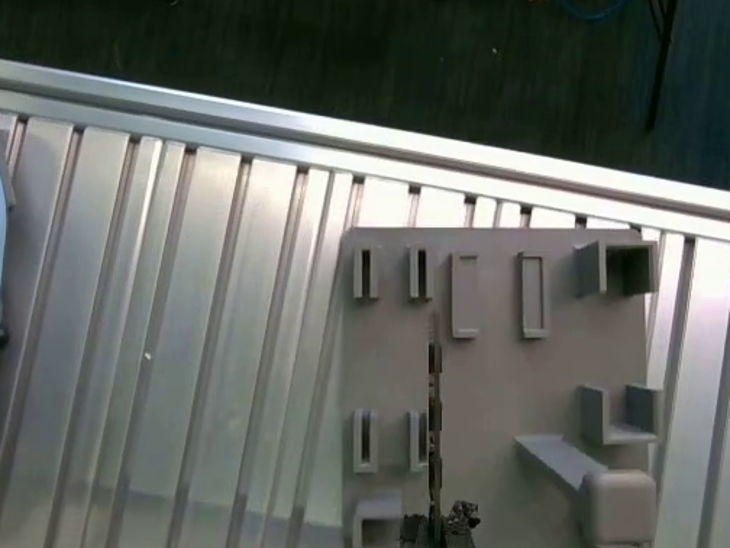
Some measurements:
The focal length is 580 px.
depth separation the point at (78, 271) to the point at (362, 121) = 86.6 cm.
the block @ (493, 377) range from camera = 38.0 cm.
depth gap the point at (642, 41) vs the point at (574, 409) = 91.4 cm.
